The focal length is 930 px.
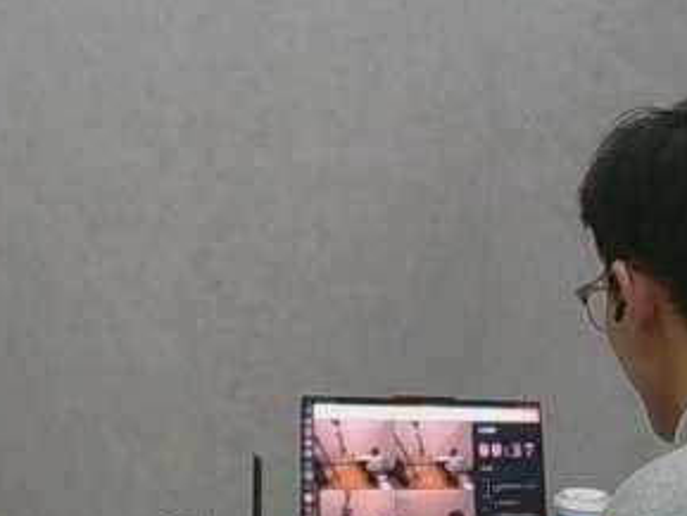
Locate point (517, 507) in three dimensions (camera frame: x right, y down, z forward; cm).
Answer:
(24.3, 34.9, 127.2)

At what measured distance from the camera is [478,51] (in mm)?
1488

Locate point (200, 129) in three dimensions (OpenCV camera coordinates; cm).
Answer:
(-21.3, -19.2, 144.0)

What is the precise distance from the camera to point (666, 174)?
0.644 metres

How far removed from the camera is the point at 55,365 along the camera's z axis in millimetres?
1400

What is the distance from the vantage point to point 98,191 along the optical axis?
4.659ft

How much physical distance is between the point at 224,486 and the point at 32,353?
0.350 meters

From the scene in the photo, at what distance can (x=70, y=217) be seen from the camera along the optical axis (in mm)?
1413

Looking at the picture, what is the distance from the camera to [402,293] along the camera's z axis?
1.458m

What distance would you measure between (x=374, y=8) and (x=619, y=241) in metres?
0.893

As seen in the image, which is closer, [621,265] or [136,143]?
[621,265]

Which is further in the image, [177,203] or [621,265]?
[177,203]

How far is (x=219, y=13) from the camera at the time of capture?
1451 millimetres

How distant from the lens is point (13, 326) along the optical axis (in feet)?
4.583

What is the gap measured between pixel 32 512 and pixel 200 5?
80.3cm

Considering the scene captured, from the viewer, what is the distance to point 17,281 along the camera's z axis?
1.401 m

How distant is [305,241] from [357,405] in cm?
30.0

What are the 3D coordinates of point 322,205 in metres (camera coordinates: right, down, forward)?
(-0.030, -0.079, 1.453)

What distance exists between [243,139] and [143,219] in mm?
194

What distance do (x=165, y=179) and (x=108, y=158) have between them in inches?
3.51

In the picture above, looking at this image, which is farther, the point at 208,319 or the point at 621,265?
the point at 208,319
